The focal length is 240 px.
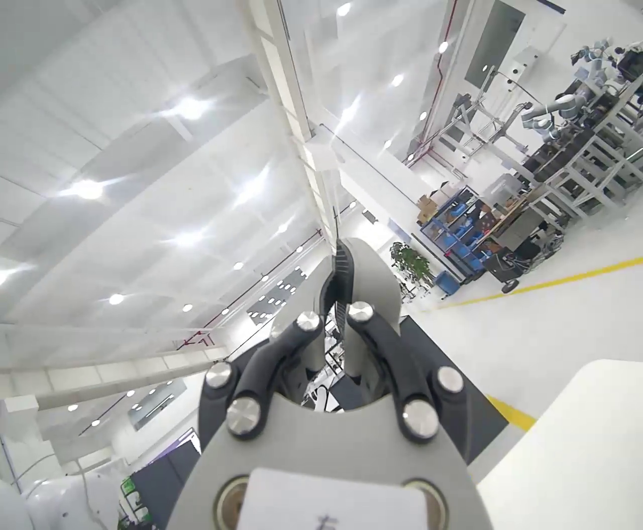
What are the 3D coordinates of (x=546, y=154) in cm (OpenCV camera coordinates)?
(283.1, -130.1, 316.8)

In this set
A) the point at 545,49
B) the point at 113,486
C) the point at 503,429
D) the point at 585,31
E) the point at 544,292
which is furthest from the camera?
the point at 113,486

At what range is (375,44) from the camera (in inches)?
124.65

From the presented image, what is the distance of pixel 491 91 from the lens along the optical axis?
4262 mm

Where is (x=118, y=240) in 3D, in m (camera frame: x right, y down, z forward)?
(-2.814, -0.146, 2.886)

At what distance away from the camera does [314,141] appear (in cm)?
359.4

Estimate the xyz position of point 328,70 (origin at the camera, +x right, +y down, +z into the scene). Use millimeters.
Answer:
(-82, -2334, 3027)

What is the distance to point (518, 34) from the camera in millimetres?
3563

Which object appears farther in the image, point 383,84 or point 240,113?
point 383,84

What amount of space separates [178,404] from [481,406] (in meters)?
6.67

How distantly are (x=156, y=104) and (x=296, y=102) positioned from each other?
5.118 ft

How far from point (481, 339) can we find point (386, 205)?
224.3 cm

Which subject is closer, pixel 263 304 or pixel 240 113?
pixel 240 113

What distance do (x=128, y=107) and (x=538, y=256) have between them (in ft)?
17.01

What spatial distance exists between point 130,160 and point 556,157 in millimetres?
4820

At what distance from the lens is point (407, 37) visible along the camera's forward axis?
11.122 feet

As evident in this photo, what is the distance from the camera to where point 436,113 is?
16.511ft

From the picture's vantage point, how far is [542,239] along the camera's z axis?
3.64 meters

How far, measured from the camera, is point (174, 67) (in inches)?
80.52

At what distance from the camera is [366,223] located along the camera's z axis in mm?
5949

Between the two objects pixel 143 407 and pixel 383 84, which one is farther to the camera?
pixel 143 407

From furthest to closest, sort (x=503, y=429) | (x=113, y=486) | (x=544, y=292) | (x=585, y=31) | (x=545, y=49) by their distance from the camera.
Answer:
1. (x=113, y=486)
2. (x=545, y=49)
3. (x=585, y=31)
4. (x=544, y=292)
5. (x=503, y=429)

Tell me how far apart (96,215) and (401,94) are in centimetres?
487.1
